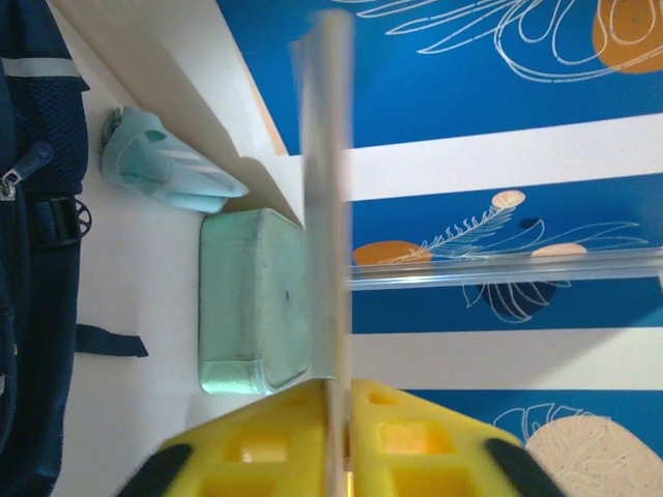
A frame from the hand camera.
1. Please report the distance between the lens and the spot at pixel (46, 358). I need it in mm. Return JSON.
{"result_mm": 235}
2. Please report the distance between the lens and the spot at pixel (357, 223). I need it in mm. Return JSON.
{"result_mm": 720}
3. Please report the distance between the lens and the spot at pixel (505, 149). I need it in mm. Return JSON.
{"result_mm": 536}
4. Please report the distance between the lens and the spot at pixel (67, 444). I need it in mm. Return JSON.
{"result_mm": 327}
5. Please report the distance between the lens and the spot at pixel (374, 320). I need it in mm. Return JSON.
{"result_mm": 860}
